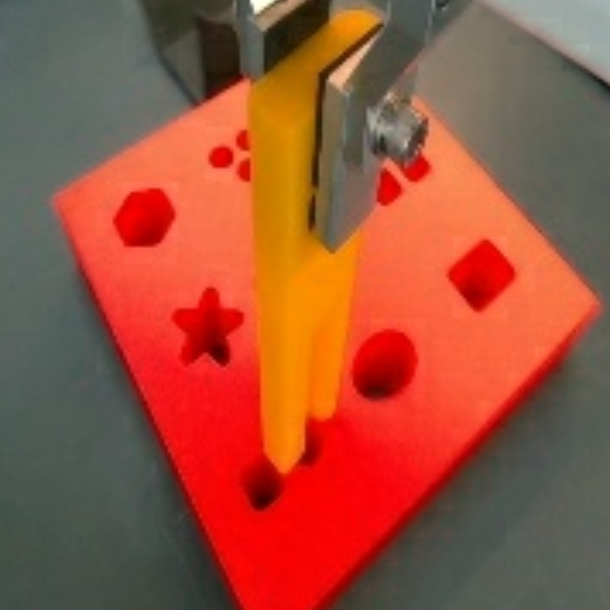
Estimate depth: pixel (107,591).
27.4 centimetres
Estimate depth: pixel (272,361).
17.7 centimetres
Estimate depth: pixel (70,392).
31.7 centimetres
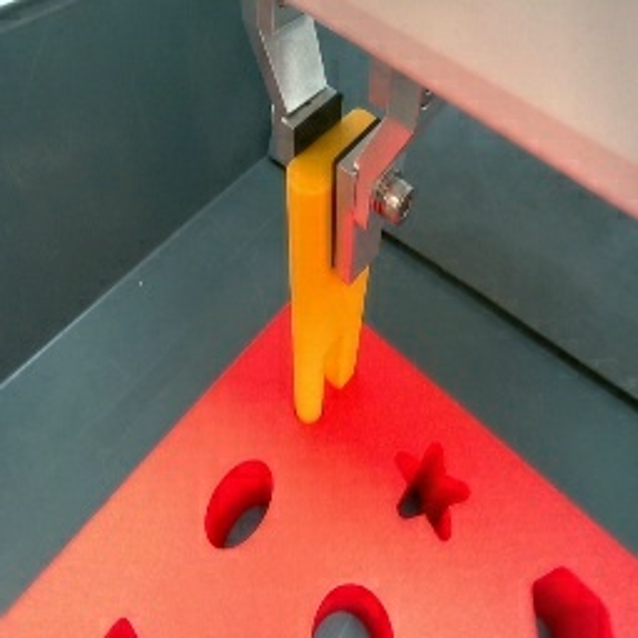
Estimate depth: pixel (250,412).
21.2 centimetres
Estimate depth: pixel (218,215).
37.0 centimetres
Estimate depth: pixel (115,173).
30.0 centimetres
